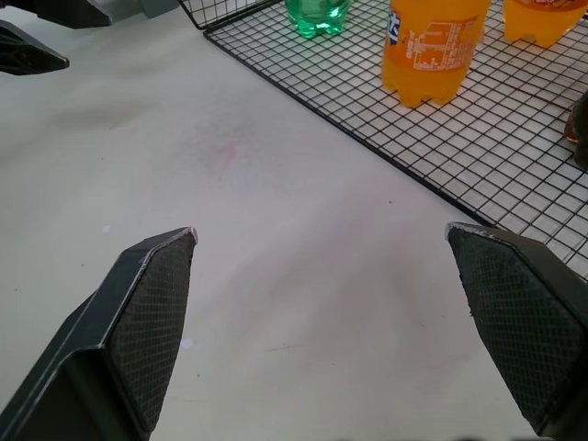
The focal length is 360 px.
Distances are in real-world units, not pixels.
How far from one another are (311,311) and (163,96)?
23.8 centimetres

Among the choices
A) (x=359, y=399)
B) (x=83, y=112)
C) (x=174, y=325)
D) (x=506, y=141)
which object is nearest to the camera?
(x=174, y=325)

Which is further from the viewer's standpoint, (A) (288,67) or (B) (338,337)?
(A) (288,67)

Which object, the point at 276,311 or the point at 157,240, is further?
the point at 276,311

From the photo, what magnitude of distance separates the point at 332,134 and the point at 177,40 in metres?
0.216

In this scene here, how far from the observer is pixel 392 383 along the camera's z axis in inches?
6.47

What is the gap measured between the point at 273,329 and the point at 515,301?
0.131 m

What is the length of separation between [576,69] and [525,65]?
4.0 cm

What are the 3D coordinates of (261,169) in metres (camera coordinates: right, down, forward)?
(-0.019, -0.037, 0.258)

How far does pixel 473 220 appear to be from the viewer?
0.713ft

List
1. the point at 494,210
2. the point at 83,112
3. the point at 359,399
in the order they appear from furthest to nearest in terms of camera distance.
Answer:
the point at 83,112
the point at 494,210
the point at 359,399

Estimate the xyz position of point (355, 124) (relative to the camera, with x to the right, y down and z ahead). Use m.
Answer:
(0.052, -0.075, 0.280)

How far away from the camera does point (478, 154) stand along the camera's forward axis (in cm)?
25.2

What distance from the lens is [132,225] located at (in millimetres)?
235

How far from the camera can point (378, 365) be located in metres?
0.170

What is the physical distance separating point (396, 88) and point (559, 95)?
13.4cm

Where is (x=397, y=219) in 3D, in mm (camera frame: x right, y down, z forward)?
(67, -1, 222)

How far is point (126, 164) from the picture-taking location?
271mm

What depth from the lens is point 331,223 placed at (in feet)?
0.735

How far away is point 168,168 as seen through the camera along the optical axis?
26.5 centimetres

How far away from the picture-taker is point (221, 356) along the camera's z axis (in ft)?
0.585

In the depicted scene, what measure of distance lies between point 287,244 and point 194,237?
11.9cm

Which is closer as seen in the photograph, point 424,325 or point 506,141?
point 424,325
